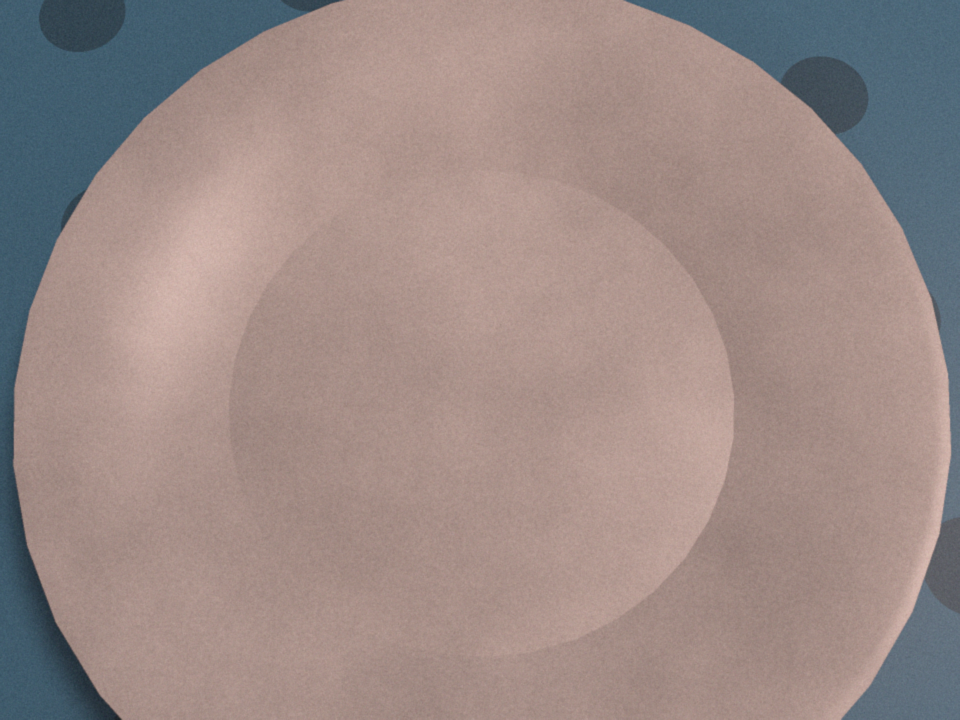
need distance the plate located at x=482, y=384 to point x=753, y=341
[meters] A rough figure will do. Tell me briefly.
The plate located at x=482, y=384 and point x=753, y=341 sit about 0.06m from each other.
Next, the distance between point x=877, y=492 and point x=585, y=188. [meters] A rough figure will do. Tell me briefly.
The Euclidean distance from point x=877, y=492 to point x=585, y=188 measures 0.09m.
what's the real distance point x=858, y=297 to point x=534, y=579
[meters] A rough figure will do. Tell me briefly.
Measured in 3D, the distance from point x=858, y=297 to point x=534, y=579 is 0.09m.
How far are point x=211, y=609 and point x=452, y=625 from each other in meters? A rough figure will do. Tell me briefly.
As the crow flies, point x=211, y=609 to point x=452, y=625 is 0.05m.
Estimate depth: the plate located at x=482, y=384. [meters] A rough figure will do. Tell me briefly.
The plate located at x=482, y=384 lies at roughly 0.26m from the camera.
